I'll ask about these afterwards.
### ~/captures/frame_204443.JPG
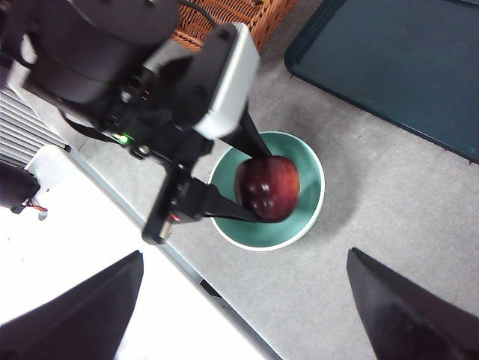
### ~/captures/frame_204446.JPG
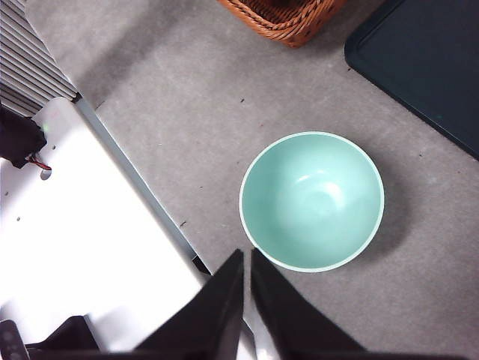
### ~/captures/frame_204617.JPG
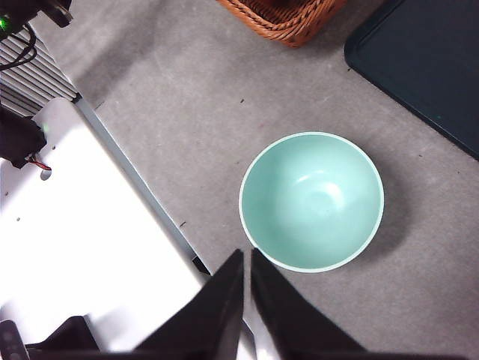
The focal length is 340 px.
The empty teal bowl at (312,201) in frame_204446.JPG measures 12 cm across.
